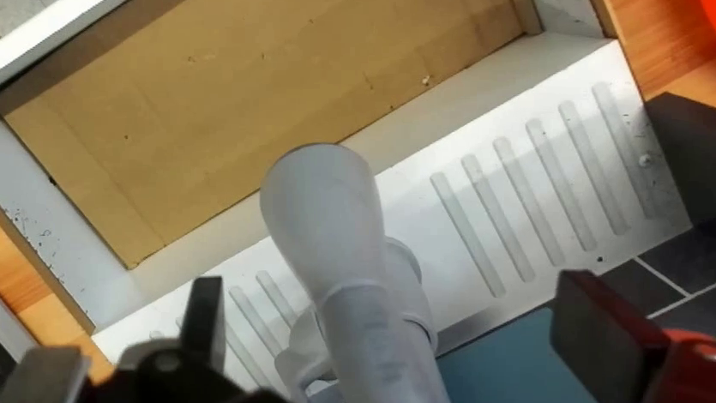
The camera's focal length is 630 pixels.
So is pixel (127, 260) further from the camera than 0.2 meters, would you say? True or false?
True.
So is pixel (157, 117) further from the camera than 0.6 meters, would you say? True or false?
False.
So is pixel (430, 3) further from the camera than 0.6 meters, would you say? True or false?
False.
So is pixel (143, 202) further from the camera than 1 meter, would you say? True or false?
False.
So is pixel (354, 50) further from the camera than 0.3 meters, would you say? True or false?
True.
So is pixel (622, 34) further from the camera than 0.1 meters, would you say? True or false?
True.
